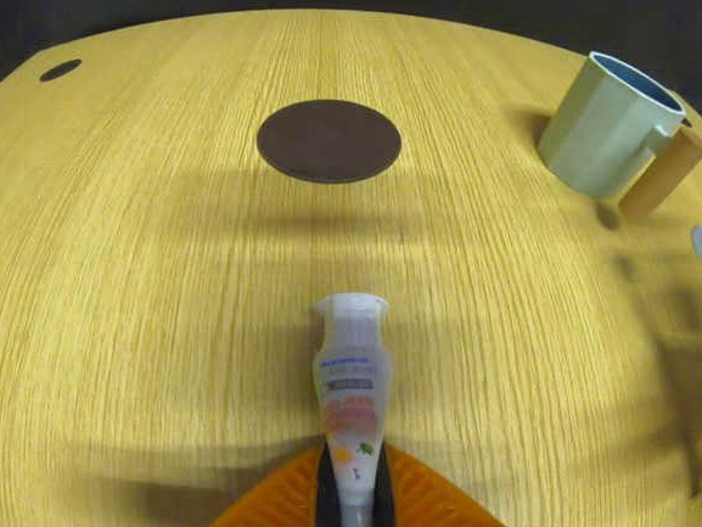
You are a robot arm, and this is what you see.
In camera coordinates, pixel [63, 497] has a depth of 13.4 cm.
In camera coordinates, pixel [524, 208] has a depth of 28.7 cm.
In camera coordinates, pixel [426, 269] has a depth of 24.2 cm.
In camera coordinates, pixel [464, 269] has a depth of 24.5 cm.
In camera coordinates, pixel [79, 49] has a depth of 50.8 cm.
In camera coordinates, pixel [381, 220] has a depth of 26.2 cm.
